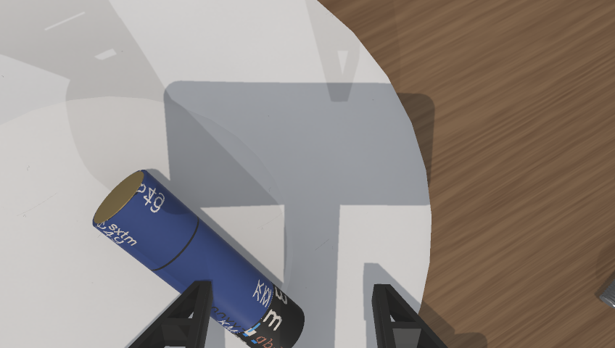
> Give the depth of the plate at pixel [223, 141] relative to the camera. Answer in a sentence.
From the viewpoint of this photo, the plate at pixel [223, 141] is 14.6 cm away.
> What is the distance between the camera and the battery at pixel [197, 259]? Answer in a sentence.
The range from the camera to the battery at pixel [197, 259] is 13.3 cm.
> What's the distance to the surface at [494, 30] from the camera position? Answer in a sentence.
In camera coordinates, the surface at [494, 30] has a depth of 17.4 cm.
